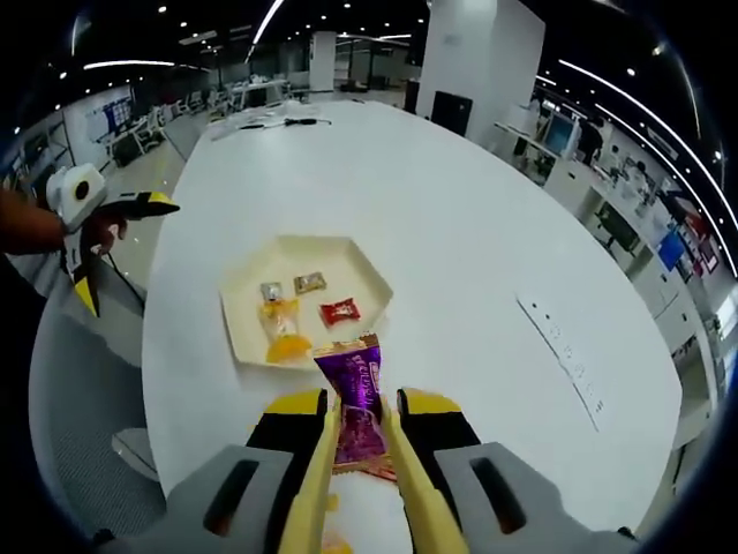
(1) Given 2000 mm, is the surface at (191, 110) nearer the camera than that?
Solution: no
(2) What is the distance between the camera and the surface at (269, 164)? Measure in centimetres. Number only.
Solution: 57.6
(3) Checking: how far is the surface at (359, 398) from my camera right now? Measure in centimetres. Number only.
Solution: 12.1
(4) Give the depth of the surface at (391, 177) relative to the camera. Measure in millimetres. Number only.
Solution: 559
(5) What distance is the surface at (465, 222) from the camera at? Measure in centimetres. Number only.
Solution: 46.6
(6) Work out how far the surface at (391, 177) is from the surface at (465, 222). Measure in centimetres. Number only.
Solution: 21.8
